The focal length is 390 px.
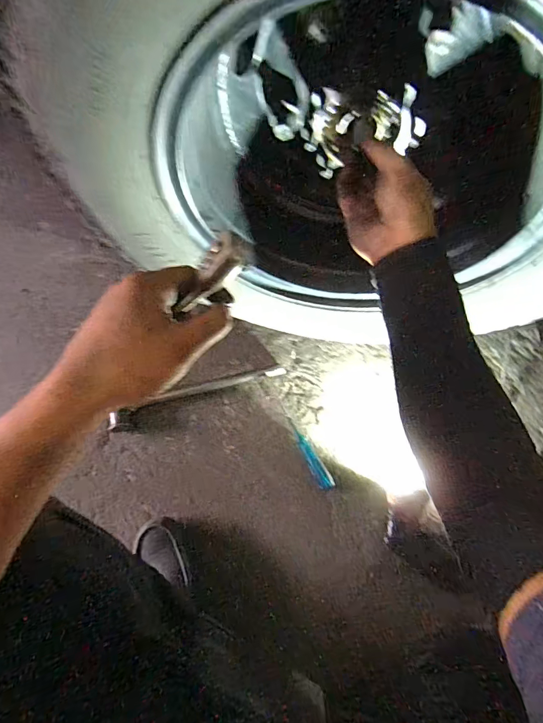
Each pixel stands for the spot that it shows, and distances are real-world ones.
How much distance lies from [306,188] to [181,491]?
581 millimetres

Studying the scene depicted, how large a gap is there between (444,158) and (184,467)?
0.666 meters

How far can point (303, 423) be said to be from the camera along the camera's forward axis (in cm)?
77.1

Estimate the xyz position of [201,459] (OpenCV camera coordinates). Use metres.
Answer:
(-0.138, 0.193, 0.765)

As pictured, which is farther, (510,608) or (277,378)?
(277,378)

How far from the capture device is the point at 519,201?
432 mm

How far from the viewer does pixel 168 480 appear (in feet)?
2.478

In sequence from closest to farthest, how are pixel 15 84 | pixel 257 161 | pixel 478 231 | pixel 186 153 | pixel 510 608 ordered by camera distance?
pixel 510 608
pixel 15 84
pixel 186 153
pixel 478 231
pixel 257 161

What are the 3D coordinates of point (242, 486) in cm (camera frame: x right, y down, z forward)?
(-5.6, 24.5, 75.6)

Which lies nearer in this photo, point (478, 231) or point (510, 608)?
point (510, 608)

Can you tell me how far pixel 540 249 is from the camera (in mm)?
427

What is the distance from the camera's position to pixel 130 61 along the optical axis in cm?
29.4

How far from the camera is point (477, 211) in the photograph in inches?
18.90

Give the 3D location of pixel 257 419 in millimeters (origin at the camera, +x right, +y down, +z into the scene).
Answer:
(-29, 117, 781)

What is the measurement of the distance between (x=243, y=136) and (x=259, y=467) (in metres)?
0.570

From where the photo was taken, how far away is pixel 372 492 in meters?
0.713

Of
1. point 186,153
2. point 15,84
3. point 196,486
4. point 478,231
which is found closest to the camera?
point 15,84

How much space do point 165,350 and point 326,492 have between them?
1.830ft

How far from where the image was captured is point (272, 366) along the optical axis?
80.8 cm

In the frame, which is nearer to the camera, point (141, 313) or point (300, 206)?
point (141, 313)

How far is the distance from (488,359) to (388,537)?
0.418m

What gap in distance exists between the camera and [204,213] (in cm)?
48.9

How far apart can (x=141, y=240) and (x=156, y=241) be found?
0.061 feet
